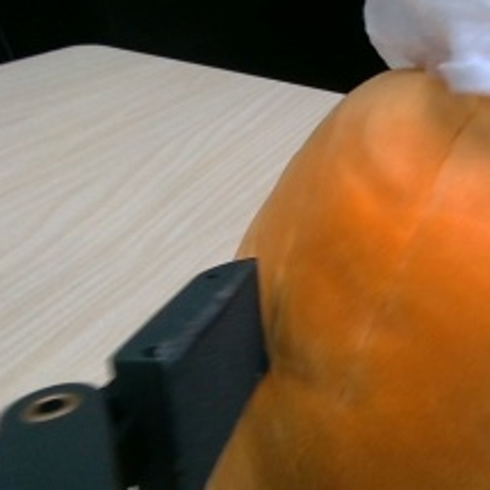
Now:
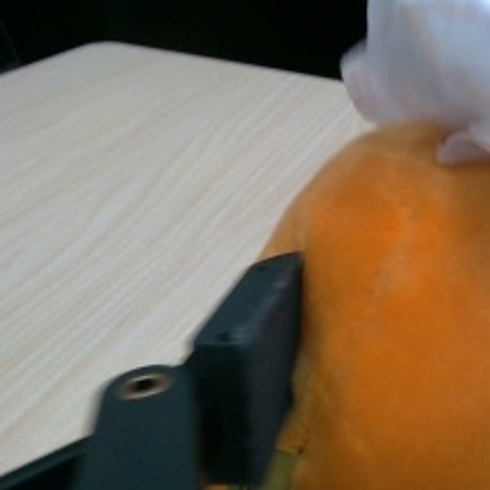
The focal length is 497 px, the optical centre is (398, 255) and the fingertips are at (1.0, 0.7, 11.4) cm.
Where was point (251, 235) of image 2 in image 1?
[217, 245]
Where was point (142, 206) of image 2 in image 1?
[102, 209]
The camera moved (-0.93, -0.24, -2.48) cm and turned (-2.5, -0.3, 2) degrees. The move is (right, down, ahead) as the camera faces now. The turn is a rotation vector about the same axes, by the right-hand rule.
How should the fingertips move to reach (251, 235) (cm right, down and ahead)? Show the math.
Same point in image 1: (217, 245)
Lens distortion: small
Corrected for the turn = (217, 245) rotated by (2.5, 0.3, -2) degrees = (219, 230)
Shift in x = 219 - 251 = -32 px
Pixels from centre = 219 - 398 = -179 px
Depth = (focal length * move right - pixels from centre * move ahead) / shift = (497 * (-0.93) - (-179) * (-2.48)) / (-32) = (-462.21 - 443.92) / (-32) = -906.13 / (-32) = 28.3 cm
Right of the camera = (x - centre x) * depth / focal length = (251 - 398) * 28.3 / 497 = -8.4 cm
Down from the camera = (y - centre y) * depth / focal length = (235 - 255) * 28.3 / 497 = -1.1 cm
Offset = (right, down, depth) - fingertips = (-8.4, -1.1, 28.3) - (1.0, 0.7, 11.4) = (-9.4, -1.8, 16.9) cm
Between the fingers? no
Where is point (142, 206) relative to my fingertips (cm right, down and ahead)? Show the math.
Same point in image 1: (102, 209)
Lens distortion: small
Corrected for the turn = (102, 209) rotated by (2.5, 0.3, -2) degrees = (102, 198)
Shift in x = 102 - 142 = -40 px
Pixels from centre = 102 - 398 = -296 px
Depth = (focal length * move right - pixels from centre * move ahead) / shift = (497 * (-0.93) - (-296) * (-2.48)) / (-40) = (-462.21 - 734.08) / (-40) = -1196.29 / (-40) = 29.9 cm
Right of the camera ≈ -15.5 cm
Down from the camera ≈ -3.0 cm
Offset = (right, down, depth) - fingertips = (-15.5, -3.0, 29.9) - (1.0, 0.7, 11.4) = (-16.5, -3.7, 18.5) cm
Between the fingers? no
